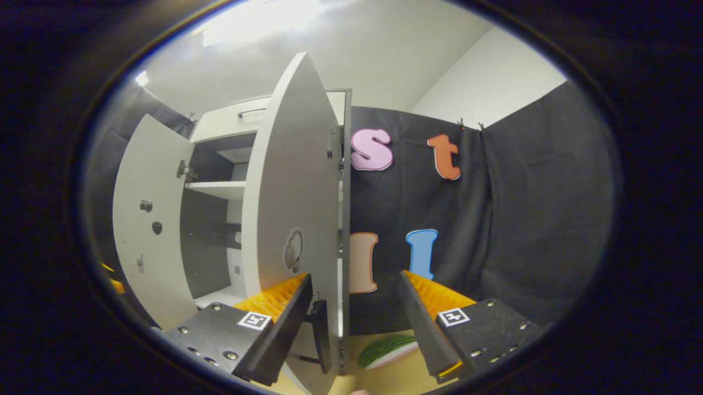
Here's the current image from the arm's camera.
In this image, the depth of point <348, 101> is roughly 410 mm.
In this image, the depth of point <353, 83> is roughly 1473 mm.
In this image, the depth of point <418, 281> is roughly 122 mm.
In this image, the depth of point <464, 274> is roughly 699 mm.
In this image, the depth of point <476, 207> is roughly 729 mm.
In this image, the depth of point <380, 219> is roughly 716 mm.
